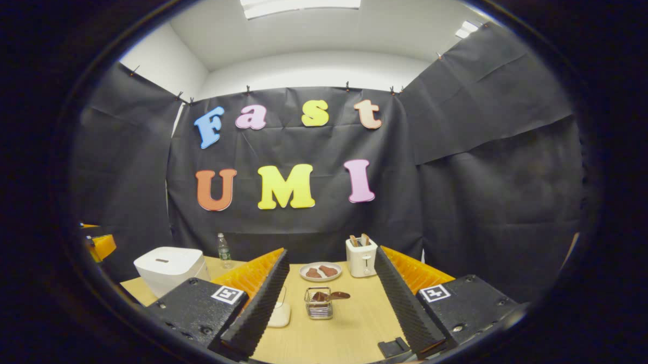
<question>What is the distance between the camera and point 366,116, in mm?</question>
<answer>1208</answer>
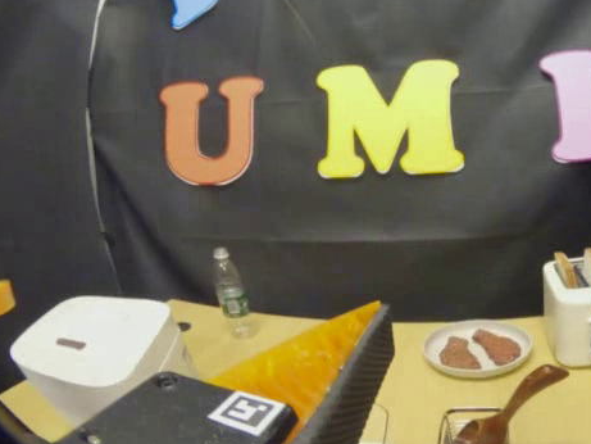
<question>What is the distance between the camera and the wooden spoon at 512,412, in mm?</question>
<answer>348</answer>
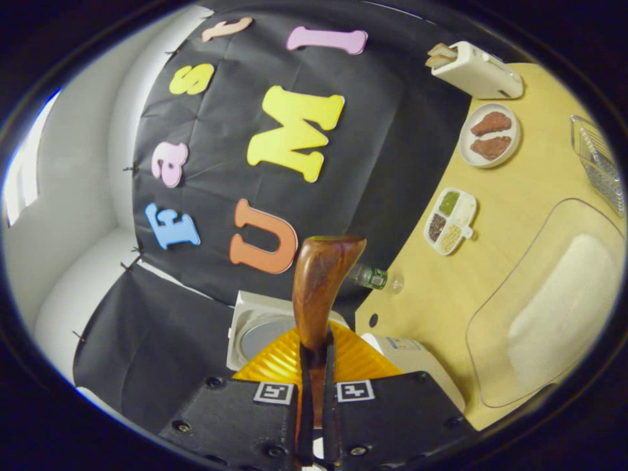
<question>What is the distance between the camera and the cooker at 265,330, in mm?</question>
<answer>302</answer>
